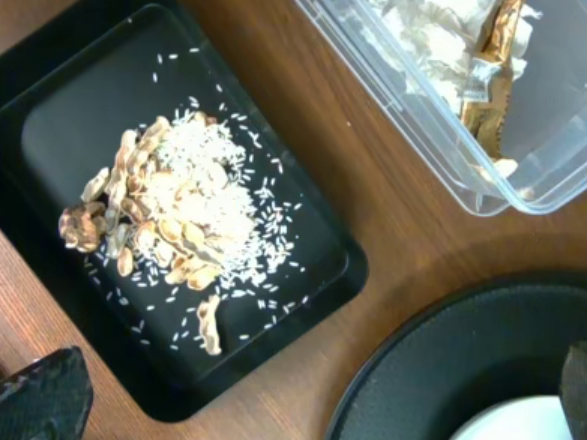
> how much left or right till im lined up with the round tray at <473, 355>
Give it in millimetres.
Looks like 116 mm right.
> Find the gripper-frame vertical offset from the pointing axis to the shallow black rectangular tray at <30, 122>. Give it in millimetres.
It's 35 mm down.
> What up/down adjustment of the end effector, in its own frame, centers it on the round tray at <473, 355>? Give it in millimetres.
You'd move 209 mm down.
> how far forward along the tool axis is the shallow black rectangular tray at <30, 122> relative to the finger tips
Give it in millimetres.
About 275 mm along the axis.
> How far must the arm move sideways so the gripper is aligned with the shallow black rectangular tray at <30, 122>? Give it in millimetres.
Maybe 220 mm left.
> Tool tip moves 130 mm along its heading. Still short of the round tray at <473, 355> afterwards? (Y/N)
Y
